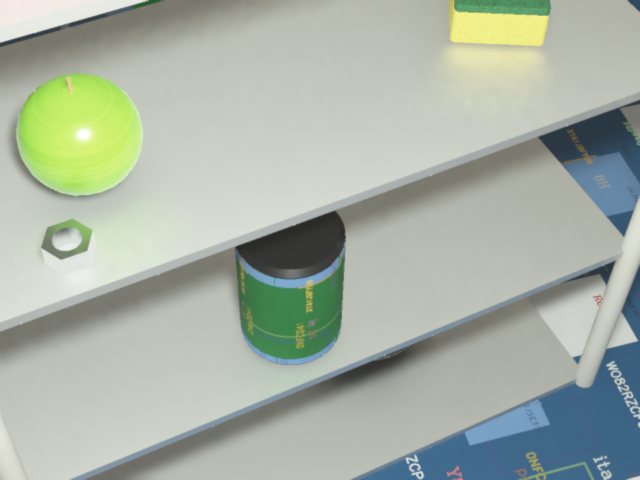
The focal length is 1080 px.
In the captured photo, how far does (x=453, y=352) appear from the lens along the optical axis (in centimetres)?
101.1

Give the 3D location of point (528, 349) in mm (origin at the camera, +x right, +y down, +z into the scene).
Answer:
(195, 102, 1014)

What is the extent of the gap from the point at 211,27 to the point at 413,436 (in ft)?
1.367

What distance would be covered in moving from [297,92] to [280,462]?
1.236 ft

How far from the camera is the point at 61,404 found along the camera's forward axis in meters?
0.757

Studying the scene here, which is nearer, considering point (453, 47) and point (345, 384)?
point (453, 47)

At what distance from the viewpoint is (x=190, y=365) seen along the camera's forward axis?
77.9cm

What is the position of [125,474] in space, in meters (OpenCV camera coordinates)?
(-0.166, 0.200, 0.927)

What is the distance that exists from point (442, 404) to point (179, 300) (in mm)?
287

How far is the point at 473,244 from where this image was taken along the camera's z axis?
85.4 cm

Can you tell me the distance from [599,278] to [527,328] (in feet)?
0.345

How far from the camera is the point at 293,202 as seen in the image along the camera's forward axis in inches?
24.91

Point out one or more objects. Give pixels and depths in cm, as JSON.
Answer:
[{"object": "can", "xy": [293, 290], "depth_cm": 70.7}]

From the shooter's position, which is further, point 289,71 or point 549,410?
point 549,410

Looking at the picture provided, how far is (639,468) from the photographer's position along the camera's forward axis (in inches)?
37.24

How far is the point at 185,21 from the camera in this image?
0.735 m

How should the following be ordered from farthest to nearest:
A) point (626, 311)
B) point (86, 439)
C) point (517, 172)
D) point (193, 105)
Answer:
point (626, 311) → point (517, 172) → point (86, 439) → point (193, 105)

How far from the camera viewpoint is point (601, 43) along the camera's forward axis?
0.727 meters
